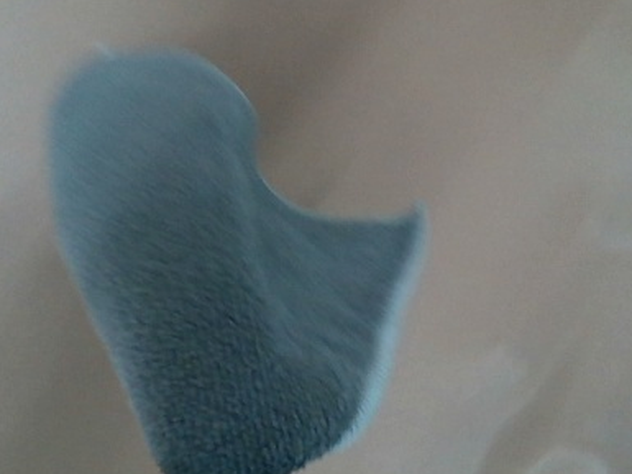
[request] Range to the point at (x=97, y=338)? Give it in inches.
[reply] Approximately 19.5 inches
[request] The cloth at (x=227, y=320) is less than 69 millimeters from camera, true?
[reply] No
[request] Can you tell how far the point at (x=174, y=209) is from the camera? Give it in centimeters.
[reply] Approximately 18.3 centimeters
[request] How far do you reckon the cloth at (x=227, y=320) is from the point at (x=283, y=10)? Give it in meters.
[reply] Approximately 0.407 meters
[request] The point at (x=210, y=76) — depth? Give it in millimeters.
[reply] Approximately 228 millimeters
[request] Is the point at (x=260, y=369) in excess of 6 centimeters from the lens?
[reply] Yes
